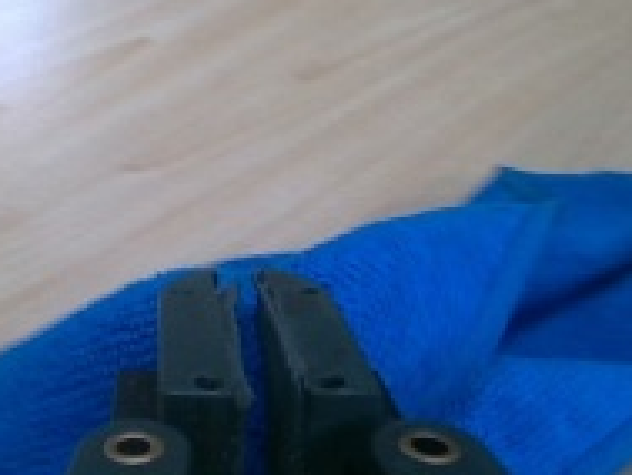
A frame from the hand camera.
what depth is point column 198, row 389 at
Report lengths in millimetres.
around 77 millimetres
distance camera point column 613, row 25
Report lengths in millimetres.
around 399 millimetres
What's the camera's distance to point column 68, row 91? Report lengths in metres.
around 0.261 metres
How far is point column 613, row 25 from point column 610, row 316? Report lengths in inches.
around 8.3 inches
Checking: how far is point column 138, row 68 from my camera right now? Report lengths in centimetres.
around 28.0 centimetres
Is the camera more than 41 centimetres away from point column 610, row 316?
no
